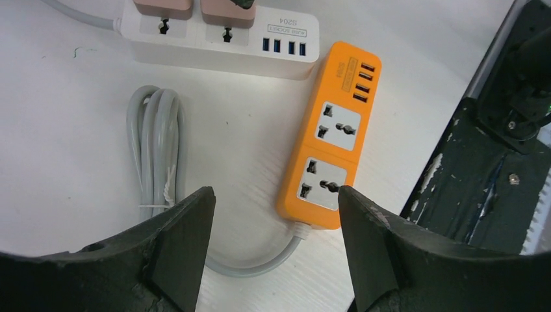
Input: To pick up the orange socket strip seen at (x=324, y=160), how wide is it across (centimetres)? No need to be exact.
Output: approximately 5 centimeters
